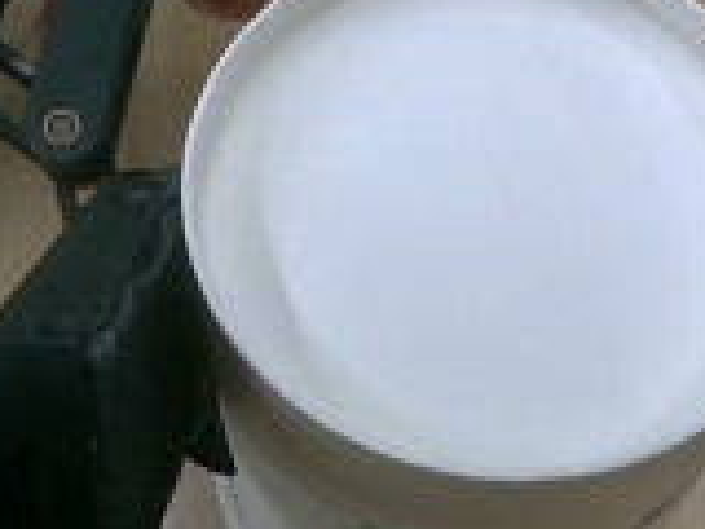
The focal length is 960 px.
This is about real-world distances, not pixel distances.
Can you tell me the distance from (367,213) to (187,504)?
0.581 ft

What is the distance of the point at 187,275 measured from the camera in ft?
0.281

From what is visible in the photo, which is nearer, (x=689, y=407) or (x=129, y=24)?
(x=689, y=407)

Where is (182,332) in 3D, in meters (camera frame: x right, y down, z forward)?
(-0.015, 0.006, 0.085)

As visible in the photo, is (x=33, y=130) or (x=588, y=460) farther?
(x=33, y=130)

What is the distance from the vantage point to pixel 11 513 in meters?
0.074

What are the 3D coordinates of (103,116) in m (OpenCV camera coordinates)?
(-0.033, -0.020, 0.127)

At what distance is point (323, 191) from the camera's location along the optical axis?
0.085m

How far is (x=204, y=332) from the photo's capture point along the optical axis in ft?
0.295

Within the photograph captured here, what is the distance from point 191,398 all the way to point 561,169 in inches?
1.55

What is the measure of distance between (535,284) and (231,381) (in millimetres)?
28

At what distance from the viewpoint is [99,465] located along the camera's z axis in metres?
0.072

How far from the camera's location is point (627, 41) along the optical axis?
3.50 inches

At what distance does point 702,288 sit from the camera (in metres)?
0.080

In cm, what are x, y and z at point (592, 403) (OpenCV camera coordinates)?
(1.9, 1.1, 7.7)

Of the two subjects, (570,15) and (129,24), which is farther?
(129,24)

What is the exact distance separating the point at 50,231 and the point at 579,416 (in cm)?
26.4

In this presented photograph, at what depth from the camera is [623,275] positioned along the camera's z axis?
0.081 metres

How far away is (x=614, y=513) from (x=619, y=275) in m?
0.019

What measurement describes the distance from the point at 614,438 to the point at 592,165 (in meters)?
0.024

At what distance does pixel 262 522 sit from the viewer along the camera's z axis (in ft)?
0.355
